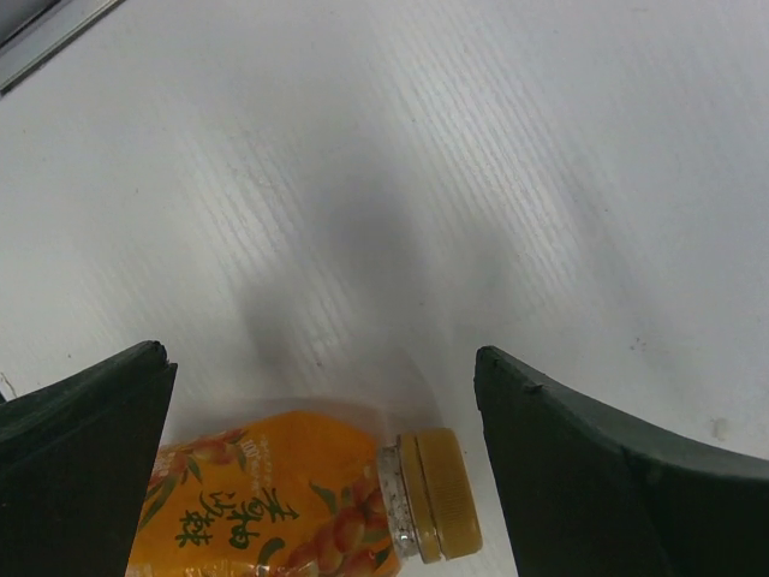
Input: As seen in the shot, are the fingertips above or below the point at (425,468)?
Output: above
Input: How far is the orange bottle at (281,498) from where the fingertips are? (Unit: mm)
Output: 47
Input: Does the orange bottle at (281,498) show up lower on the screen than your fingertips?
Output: yes
